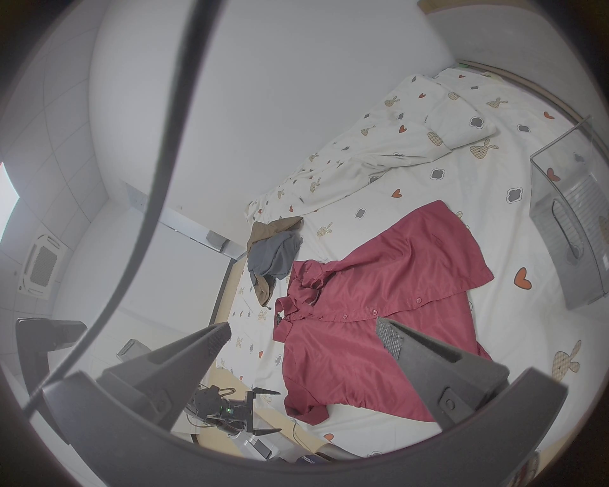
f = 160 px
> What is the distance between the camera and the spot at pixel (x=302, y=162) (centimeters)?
116.0 cm.
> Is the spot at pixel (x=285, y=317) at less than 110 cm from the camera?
Yes.
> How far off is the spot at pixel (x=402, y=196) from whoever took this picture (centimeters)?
44.8 cm.
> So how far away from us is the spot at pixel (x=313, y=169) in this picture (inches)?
37.9 in.
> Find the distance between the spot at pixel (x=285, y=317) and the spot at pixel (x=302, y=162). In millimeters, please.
1057 mm.
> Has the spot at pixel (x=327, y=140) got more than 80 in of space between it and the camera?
No.
